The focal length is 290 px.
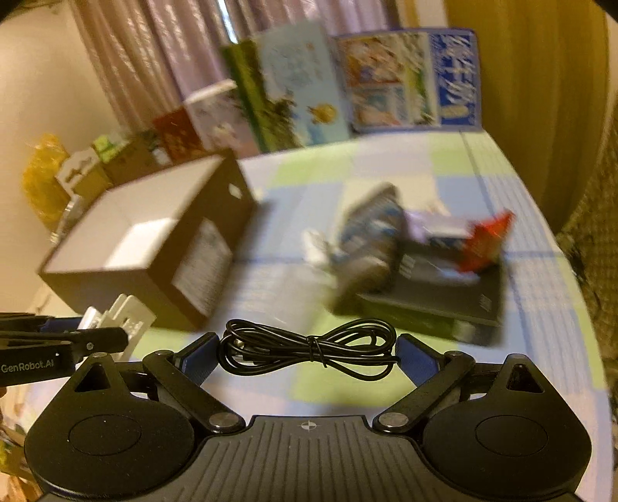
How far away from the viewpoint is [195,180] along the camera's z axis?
448 millimetres

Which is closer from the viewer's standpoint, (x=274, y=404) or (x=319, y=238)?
(x=274, y=404)

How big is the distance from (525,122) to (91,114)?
2.276 metres

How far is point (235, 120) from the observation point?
556mm

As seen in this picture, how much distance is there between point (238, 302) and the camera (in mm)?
339

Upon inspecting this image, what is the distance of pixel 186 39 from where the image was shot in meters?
1.089

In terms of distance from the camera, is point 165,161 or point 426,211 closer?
point 426,211

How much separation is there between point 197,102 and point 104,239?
0.356 metres

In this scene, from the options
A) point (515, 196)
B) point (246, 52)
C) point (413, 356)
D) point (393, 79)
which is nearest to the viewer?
point (413, 356)

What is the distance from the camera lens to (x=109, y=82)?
4.147ft

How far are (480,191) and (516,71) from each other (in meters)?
0.418

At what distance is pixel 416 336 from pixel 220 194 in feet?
0.968

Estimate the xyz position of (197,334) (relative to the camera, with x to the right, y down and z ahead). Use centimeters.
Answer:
(-13.4, 8.2, 31.7)

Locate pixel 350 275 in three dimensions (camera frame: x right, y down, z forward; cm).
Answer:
(3.6, 0.9, 25.5)

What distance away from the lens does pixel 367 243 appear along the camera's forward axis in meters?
0.270

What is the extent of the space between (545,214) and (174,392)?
1.021 meters

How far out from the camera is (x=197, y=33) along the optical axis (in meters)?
1.060

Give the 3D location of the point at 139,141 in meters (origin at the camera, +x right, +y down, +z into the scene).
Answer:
(-0.876, -0.633, 1.190)

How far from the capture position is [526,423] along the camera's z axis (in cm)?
4.5

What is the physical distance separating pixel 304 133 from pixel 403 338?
0.544 m

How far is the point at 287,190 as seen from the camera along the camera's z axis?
1.596ft

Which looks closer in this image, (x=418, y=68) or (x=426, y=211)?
(x=426, y=211)

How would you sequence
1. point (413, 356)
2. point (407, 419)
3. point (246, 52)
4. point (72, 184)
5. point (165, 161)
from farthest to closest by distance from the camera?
point (165, 161)
point (72, 184)
point (246, 52)
point (413, 356)
point (407, 419)
